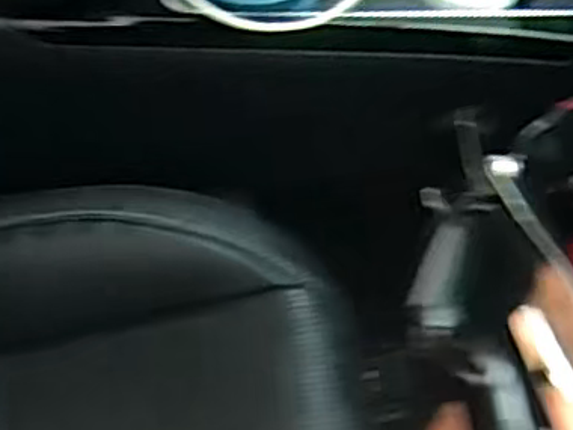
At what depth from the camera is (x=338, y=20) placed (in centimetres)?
44.5

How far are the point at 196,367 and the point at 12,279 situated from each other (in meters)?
0.112

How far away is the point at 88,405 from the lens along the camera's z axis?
457mm

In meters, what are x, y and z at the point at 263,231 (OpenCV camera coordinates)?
(-0.013, 0.009, 0.491)

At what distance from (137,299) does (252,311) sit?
61mm

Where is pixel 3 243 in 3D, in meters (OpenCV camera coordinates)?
(-0.151, 0.015, 0.471)

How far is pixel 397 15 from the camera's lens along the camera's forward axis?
449 mm

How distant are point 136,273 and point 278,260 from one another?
0.075 meters

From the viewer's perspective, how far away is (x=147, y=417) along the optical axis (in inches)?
17.62

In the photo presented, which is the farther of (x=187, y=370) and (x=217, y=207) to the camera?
(x=217, y=207)

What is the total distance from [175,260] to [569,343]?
25.3 centimetres

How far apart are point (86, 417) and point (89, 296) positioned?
0.202ft

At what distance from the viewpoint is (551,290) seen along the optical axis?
243 millimetres

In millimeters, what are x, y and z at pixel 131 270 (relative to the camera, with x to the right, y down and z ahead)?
(-81, 29, 462)

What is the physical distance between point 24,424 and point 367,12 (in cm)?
28.0

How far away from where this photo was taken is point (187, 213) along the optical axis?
0.479 meters

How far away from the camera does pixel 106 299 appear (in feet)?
1.526

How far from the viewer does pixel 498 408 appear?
0.211 m

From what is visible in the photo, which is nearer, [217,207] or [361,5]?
[361,5]

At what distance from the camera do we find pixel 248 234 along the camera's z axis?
481mm

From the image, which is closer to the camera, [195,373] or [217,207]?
[195,373]
